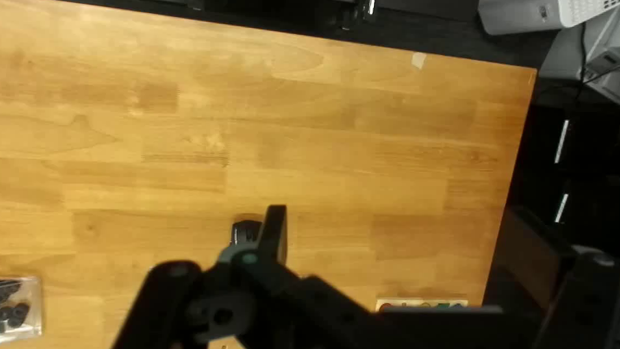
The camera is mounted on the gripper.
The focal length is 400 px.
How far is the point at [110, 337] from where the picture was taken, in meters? That's 0.701 meters.
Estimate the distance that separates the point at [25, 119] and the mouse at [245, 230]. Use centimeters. About 36.2 centimeters.
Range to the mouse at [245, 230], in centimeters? Depth: 68.6 centimeters.
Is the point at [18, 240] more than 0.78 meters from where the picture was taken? No
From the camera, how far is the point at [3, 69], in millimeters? Close to 561 millimeters.
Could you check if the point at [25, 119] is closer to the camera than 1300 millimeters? Yes
